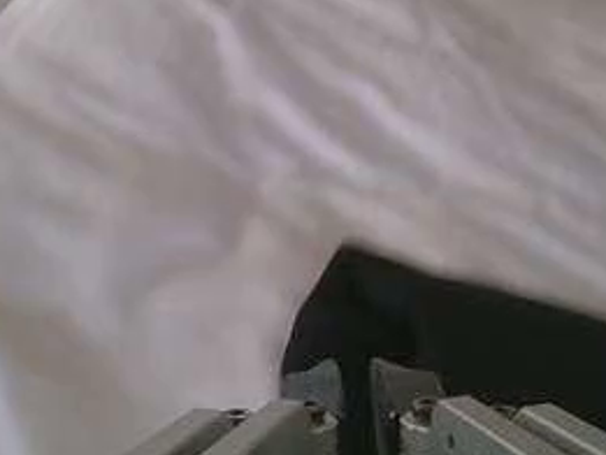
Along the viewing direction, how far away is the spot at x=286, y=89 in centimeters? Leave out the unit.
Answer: 65.2
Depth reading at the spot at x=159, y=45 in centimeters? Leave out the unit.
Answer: 68.7
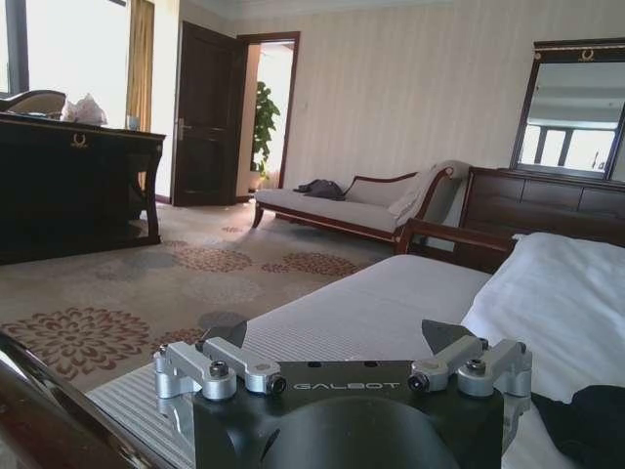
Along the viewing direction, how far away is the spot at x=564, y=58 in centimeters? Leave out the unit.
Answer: 293.3
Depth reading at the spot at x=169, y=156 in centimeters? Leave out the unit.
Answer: 439.9
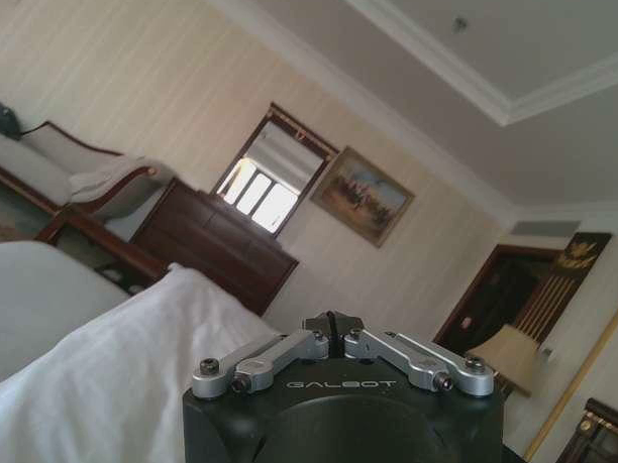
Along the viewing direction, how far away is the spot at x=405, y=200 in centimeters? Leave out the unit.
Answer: 377.3
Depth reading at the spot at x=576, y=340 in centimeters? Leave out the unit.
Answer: 247.0
